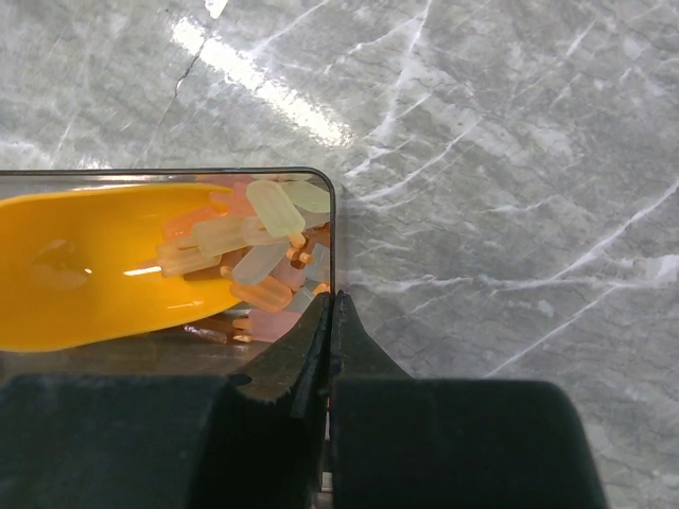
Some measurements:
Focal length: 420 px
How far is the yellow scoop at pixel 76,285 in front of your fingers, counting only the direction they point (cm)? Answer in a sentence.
Ignoring sideways offset, the yellow scoop is ahead of the fingertips along the gripper's pointing direction by 2.0 cm.
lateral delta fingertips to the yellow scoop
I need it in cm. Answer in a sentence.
The off-center distance of the yellow scoop from the gripper centerline is 11.0 cm left.
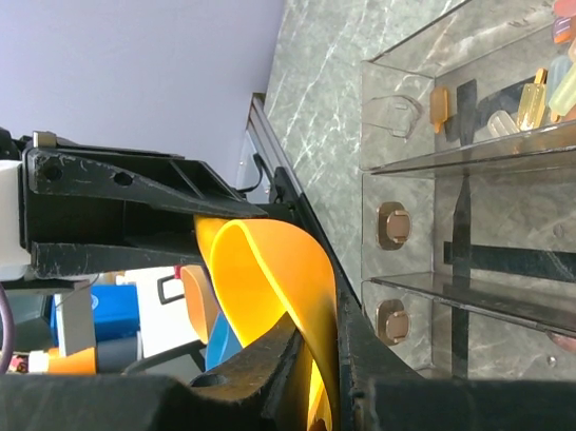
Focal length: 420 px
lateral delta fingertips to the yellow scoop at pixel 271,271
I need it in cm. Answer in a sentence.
The off-center distance of the yellow scoop at pixel 271,271 from the gripper centerline is 1.5 cm left.
